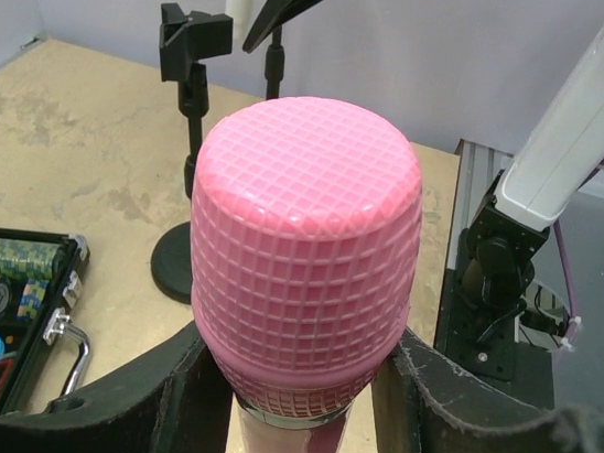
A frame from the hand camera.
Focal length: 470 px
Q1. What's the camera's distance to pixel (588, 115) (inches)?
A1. Approx. 13.1 inches

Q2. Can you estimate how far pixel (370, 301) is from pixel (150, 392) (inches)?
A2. Approx. 1.6 inches

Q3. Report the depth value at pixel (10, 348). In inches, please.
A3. Approx. 17.0 inches

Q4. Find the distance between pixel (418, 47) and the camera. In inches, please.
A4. Approx. 25.9 inches

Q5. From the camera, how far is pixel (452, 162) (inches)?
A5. Approx. 27.9 inches

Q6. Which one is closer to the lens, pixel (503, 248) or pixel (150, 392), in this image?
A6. Pixel (150, 392)

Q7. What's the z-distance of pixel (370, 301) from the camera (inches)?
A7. Approx. 3.3 inches

